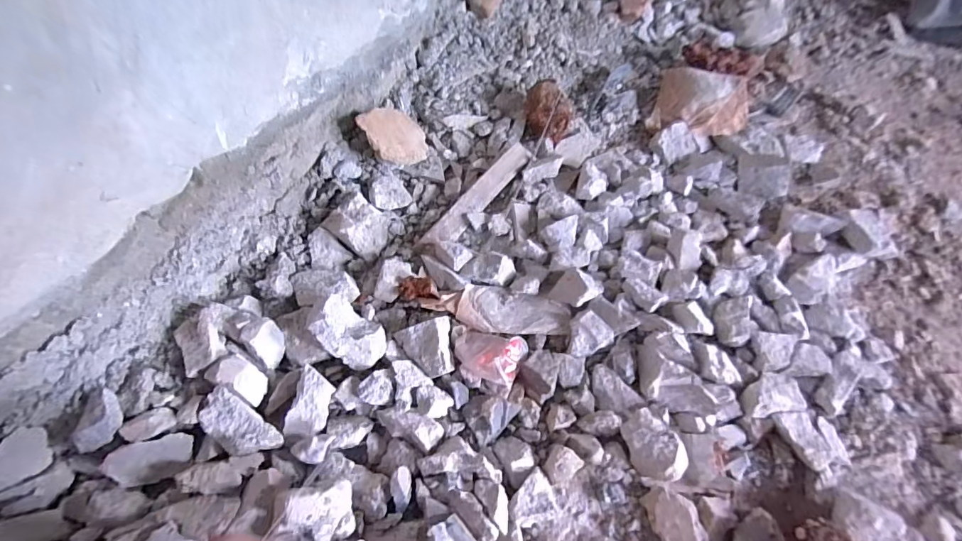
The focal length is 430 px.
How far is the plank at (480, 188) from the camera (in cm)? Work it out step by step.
Endpoints: (521, 143), (425, 245)
Real size ≈ 23.7 cm
Size in the image = √((521 − 425)² + (245 − 143)²) = 140 px
Depth = focal length × real size / size in the image = 430 × 23.7 / 140 = 72.8 cm
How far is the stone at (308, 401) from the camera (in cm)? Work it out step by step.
Endpoints: (312, 367), (287, 437)
Real size ≈ 9.1 cm
Size in the image = √((312 − 287)² + (437 − 367)²) = 74 px
Depth = focal length × real size / size in the image = 430 × 9.1 / 74 = 52.9 cm
